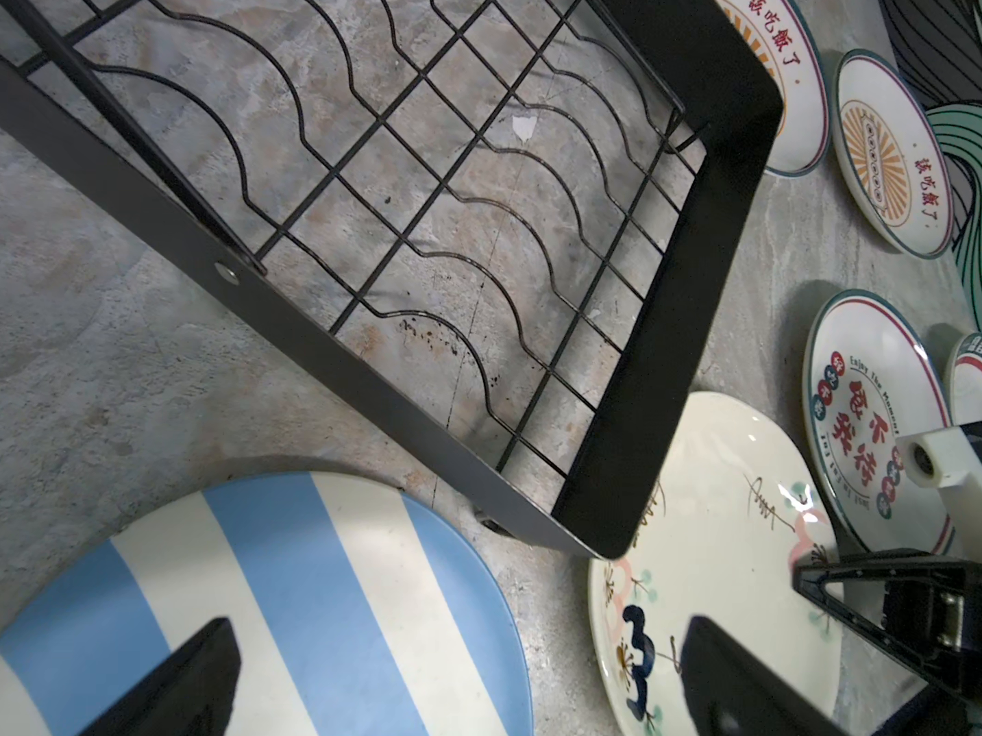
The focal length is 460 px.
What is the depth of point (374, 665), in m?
0.19
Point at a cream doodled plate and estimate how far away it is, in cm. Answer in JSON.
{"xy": [891, 160], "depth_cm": 46.9}
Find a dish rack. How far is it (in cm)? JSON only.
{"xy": [438, 153], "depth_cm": 23.2}
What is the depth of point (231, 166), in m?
0.19
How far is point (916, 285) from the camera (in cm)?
45.7
